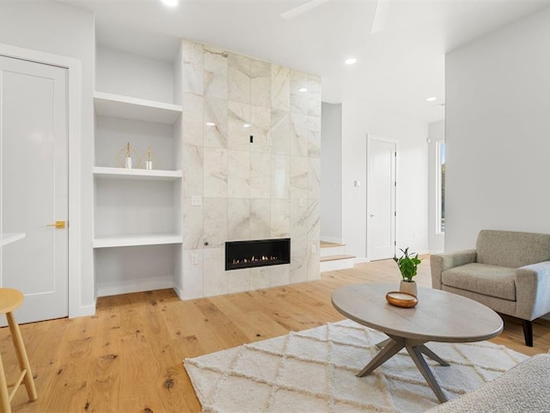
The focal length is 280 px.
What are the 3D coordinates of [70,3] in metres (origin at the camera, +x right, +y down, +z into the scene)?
(-1.97, -1.95, 2.67)

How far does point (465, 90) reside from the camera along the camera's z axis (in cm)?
350

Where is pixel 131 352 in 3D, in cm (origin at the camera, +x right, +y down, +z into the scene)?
(-108, 110, 210)

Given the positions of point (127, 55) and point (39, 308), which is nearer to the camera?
point (39, 308)

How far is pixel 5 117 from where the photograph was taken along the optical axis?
248cm

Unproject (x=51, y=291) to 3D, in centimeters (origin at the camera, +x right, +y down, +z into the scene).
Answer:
(-215, 82, 266)

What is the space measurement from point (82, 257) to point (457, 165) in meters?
4.39

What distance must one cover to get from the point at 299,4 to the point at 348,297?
270cm

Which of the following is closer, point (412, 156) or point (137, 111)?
point (137, 111)

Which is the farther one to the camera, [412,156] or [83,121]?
[412,156]

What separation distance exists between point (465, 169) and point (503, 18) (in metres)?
1.57

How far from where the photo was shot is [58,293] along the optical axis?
269 cm

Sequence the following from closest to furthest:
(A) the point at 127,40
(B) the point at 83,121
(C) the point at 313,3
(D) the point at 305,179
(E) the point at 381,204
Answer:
(C) the point at 313,3
(B) the point at 83,121
(A) the point at 127,40
(D) the point at 305,179
(E) the point at 381,204

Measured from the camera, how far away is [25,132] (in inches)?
101

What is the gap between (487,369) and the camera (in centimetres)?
188

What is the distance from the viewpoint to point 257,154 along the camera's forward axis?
3.76m

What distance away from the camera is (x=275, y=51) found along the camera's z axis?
359 centimetres

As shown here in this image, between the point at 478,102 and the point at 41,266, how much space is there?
4.97 meters

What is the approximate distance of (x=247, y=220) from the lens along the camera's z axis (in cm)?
370

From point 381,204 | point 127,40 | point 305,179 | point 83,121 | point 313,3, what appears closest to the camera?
point 313,3

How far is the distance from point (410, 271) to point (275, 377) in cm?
110

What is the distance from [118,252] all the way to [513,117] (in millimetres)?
4746

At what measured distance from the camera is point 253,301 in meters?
3.30
